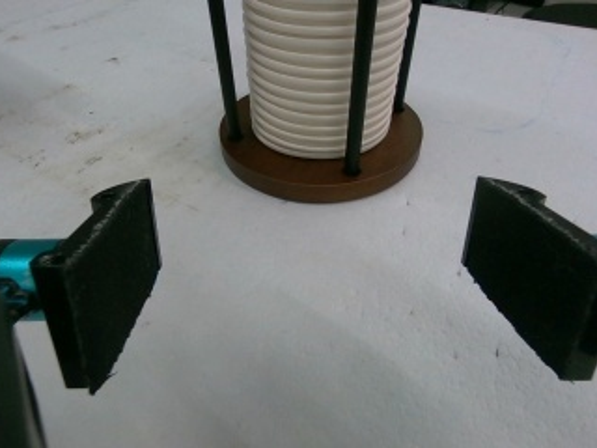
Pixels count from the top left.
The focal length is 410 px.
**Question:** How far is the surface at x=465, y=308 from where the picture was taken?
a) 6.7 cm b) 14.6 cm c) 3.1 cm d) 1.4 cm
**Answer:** b)

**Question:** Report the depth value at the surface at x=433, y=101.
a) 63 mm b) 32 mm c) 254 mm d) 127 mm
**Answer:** c)

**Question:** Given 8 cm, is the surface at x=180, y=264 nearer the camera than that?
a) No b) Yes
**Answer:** a)

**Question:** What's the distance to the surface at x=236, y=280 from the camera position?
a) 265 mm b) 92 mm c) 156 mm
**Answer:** c)

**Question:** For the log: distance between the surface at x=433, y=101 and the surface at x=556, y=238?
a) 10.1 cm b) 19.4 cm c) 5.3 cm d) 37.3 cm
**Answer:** b)

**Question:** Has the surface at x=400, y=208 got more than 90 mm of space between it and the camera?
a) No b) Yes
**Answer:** b)

